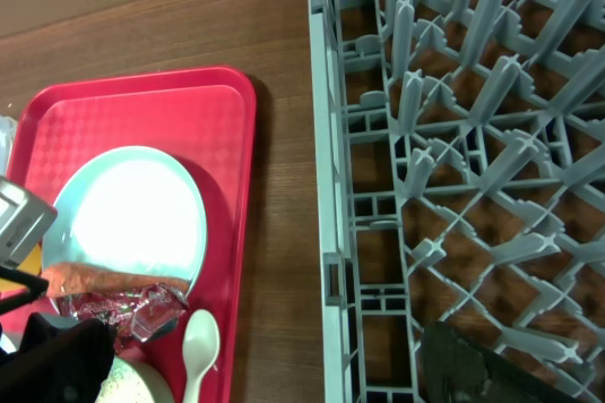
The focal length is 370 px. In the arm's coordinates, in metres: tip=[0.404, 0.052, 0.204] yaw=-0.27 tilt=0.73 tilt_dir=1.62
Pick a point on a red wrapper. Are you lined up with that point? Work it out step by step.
Red wrapper: pixel (137, 310)
Spot straight below the gripper: (319, 318)
Offset right in the picture ≈ -0.163 m
Offset up in the picture ≈ 0.000 m
Picture right, in the arm's axes = (cos(yaw), sin(yaw)) = (cos(-0.27), sin(-0.27)) = (0.964, -0.267)
Picture up, in the arm's axes = (-sin(yaw), cos(yaw)) = (0.267, 0.964)
Move = offset right * picture right + offset up * picture up = -0.163 * (0.964, -0.267) + 0.000 * (0.267, 0.964) = (-0.157, 0.044) m
Goal = tip + move = (0.404, 0.052) + (-0.157, 0.044) = (0.247, 0.096) m
Length of the move = sqrt((-0.157)^2 + 0.044^2) = 0.163 m
Lined up (within 0.02 m)? 0.163 >= 0.02, so no
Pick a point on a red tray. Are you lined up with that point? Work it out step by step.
Red tray: pixel (180, 112)
Spot straight below the gripper: (319, 318)
Offset right in the picture ≈ -0.152 m
Offset up in the picture ≈ 0.198 m
Picture right, in the arm's axes = (cos(yaw), sin(yaw)) = (cos(-0.27), sin(-0.27)) = (0.964, -0.267)
Picture up, in the arm's axes = (-sin(yaw), cos(yaw)) = (0.267, 0.964)
Move = offset right * picture right + offset up * picture up = -0.152 * (0.964, -0.267) + 0.198 * (0.267, 0.964) = (-0.094, 0.231) m
Goal = tip + move = (0.404, 0.052) + (-0.094, 0.231) = (0.310, 0.283) m
Length of the move = sqrt((-0.094)^2 + 0.231^2) = 0.249 m
Lined up (within 0.02 m)? 0.249 >= 0.02, so no
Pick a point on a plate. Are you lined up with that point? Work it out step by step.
Plate: pixel (129, 225)
Spot straight below the gripper: (319, 318)
Offset right in the picture ≈ -0.201 m
Offset up in the picture ≈ 0.080 m
Picture right, in the arm's axes = (cos(yaw), sin(yaw)) = (cos(-0.27), sin(-0.27)) = (0.964, -0.267)
Picture up, in the arm's axes = (-sin(yaw), cos(yaw)) = (0.267, 0.964)
Move = offset right * picture right + offset up * picture up = -0.201 * (0.964, -0.267) + 0.080 * (0.267, 0.964) = (-0.172, 0.131) m
Goal = tip + move = (0.404, 0.052) + (-0.172, 0.131) = (0.232, 0.183) m
Length of the move = sqrt((-0.172)^2 + 0.131^2) = 0.216 m
Lined up (within 0.02 m)? 0.216 >= 0.02, so no
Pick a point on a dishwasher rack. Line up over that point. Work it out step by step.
Dishwasher rack: pixel (383, 118)
Spot straight below the gripper: (319, 318)
Offset right in the picture ≈ 0.047 m
Offset up in the picture ≈ 0.155 m
Picture right, in the arm's axes = (cos(yaw), sin(yaw)) = (cos(-0.27), sin(-0.27)) = (0.964, -0.267)
Picture up, in the arm's axes = (-sin(yaw), cos(yaw)) = (0.267, 0.964)
Move = offset right * picture right + offset up * picture up = 0.047 * (0.964, -0.267) + 0.155 * (0.267, 0.964) = (0.087, 0.137) m
Goal = tip + move = (0.404, 0.052) + (0.087, 0.137) = (0.491, 0.189) m
Length of the move = sqrt(0.087^2 + 0.137^2) = 0.162 m
Lined up already (within 0.02 m)? 0.162 >= 0.02, so no
